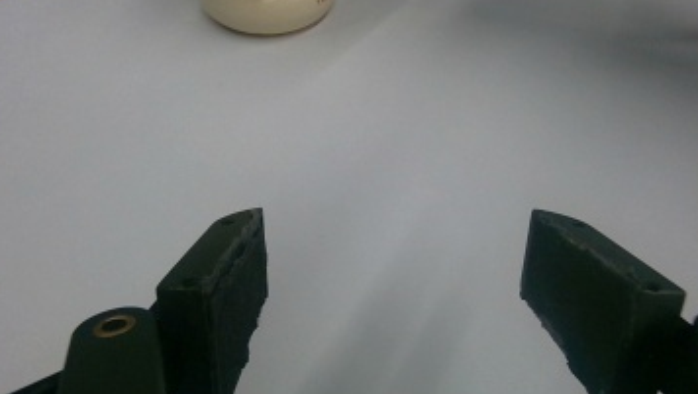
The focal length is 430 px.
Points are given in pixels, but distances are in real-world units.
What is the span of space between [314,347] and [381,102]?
16.0 centimetres

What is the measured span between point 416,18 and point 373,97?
0.10m

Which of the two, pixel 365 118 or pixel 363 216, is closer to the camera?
pixel 363 216

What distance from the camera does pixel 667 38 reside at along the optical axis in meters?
0.33

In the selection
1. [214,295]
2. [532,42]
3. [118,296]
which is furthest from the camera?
[532,42]

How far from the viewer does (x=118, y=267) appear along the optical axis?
0.666 feet

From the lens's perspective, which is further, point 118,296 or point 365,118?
point 365,118

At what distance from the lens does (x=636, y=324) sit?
0.07m

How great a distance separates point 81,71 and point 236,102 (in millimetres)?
108

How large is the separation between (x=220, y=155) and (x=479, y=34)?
0.695 ft

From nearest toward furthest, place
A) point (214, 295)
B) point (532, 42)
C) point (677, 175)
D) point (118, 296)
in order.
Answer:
point (214, 295) < point (118, 296) < point (677, 175) < point (532, 42)

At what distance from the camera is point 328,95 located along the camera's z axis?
0.28 meters

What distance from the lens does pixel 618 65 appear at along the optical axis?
0.31 m

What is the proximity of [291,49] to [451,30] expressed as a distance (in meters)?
0.12

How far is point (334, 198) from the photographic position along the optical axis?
0.753 feet

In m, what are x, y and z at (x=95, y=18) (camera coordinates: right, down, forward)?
(-0.186, -0.130, 0.318)

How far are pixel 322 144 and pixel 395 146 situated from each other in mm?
43

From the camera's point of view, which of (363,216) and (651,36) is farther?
(651,36)

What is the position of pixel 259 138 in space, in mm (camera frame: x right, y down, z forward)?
(-52, -34, 254)

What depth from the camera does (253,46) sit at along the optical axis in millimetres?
305

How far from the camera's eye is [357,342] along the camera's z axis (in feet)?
0.61

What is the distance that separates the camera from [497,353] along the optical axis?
183 mm

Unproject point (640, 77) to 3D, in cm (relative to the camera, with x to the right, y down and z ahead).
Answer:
(20.7, -8.5, 29.9)
